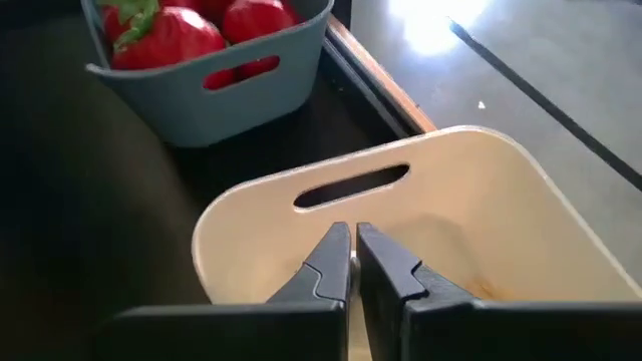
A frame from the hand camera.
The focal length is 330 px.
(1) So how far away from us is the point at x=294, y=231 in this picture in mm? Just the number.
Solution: 156
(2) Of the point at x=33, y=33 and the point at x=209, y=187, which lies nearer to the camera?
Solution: point at x=209, y=187
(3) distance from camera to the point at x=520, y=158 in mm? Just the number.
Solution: 137
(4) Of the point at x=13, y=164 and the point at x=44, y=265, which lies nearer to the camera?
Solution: point at x=44, y=265
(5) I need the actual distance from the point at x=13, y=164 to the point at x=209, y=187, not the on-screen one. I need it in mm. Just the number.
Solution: 134
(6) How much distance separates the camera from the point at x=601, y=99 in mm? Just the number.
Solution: 1544
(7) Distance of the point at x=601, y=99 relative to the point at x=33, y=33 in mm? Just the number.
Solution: 2020
